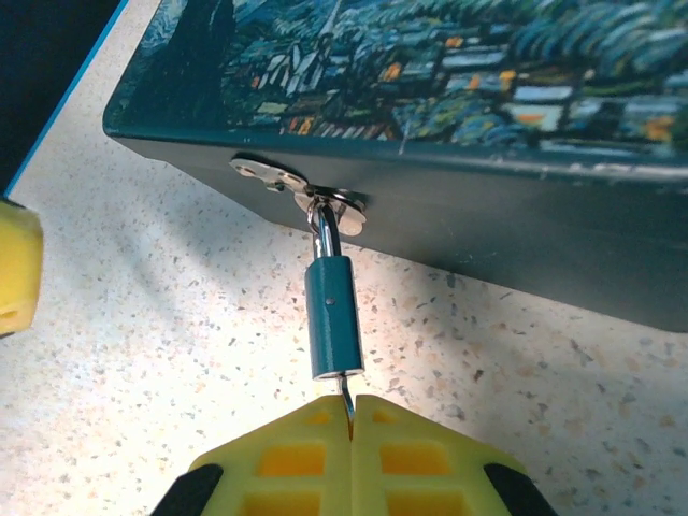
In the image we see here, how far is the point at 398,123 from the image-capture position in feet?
0.218

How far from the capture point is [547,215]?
63mm

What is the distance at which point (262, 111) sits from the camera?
0.286ft

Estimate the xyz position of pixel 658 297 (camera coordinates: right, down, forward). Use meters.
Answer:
(0.059, 0.007, 0.079)

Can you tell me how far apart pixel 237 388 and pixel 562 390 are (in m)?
0.116

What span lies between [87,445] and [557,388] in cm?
22.2

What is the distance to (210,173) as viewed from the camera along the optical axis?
0.446 feet

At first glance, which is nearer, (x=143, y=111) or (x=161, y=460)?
(x=143, y=111)

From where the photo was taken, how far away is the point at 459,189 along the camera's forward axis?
0.066 meters

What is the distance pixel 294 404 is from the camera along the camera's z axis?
0.147 m

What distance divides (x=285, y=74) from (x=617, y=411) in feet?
0.343

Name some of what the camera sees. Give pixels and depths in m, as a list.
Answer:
- hasp [312, 194]: 0.096 m
- thin dark key [346, 400]: 0.087 m
- starry-night box [452, 65]: 0.065 m
- padlock [333, 323]: 0.085 m

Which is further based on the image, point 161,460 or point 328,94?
point 161,460

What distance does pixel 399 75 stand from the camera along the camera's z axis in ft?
0.229

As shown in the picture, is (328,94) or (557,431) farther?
(557,431)

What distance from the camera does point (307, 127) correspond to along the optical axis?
3.07 inches

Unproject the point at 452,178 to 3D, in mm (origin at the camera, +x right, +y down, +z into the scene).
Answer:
(16, -13, 63)

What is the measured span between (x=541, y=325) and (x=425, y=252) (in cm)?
3.6
